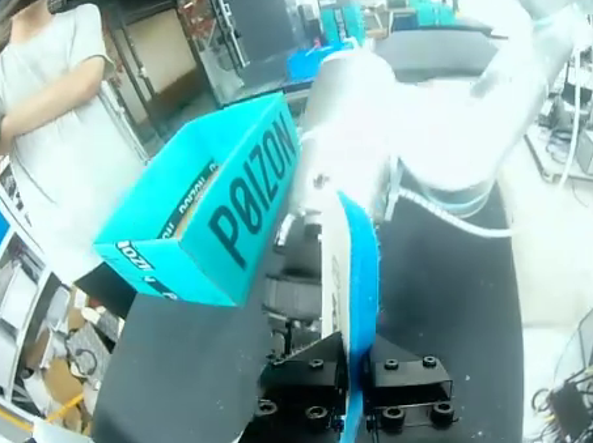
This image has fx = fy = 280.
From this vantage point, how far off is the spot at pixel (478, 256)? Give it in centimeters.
About 31.3cm.
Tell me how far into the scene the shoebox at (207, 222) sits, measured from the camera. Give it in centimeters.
About 34.6cm.
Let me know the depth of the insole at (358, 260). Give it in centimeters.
About 10.0cm.
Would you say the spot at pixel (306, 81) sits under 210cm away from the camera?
Yes.
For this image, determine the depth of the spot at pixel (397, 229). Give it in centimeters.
About 39.7cm.
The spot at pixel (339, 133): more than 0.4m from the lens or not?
No.
